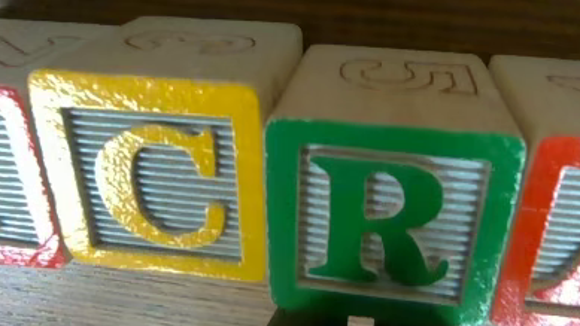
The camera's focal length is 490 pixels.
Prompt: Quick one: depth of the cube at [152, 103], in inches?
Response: about 2.3 in

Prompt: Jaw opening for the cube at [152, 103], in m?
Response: about 0.029 m

